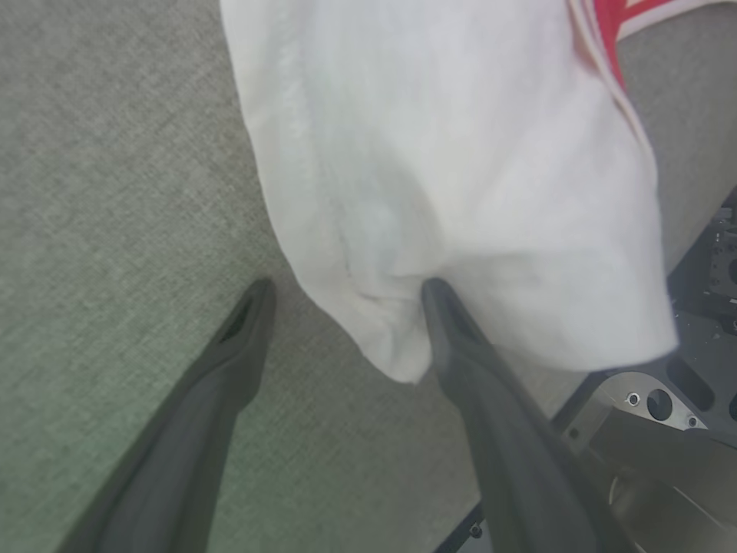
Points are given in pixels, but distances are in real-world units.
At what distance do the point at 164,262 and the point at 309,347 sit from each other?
0.041 m

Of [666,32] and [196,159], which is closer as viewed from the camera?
[196,159]

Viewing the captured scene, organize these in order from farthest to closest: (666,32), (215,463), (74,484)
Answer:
(666,32), (74,484), (215,463)

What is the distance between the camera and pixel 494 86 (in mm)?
85

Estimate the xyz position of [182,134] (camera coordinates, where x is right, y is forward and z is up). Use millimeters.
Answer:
(-45, 89, 34)

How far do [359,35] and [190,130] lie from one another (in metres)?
0.046

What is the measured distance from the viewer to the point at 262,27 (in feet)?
0.288

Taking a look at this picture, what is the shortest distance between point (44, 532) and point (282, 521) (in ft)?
0.192

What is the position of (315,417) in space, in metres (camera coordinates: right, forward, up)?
(-0.014, 0.099, -0.037)

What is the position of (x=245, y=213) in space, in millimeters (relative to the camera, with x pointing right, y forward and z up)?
(-30, 92, 16)

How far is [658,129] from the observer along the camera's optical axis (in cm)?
12.1

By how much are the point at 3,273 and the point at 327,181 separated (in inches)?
3.12

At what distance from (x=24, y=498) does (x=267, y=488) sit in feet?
0.193

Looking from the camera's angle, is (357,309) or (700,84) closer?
(357,309)

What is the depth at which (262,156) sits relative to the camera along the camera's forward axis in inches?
3.58

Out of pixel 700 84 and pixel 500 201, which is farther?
pixel 700 84

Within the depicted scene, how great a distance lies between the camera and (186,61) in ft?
0.288

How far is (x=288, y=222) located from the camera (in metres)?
0.093

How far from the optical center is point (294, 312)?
0.097m

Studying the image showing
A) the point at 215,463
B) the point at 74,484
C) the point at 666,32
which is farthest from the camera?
the point at 666,32

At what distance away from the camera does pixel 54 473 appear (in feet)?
0.289

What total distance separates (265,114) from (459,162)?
4.8 centimetres

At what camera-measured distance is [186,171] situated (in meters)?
0.089
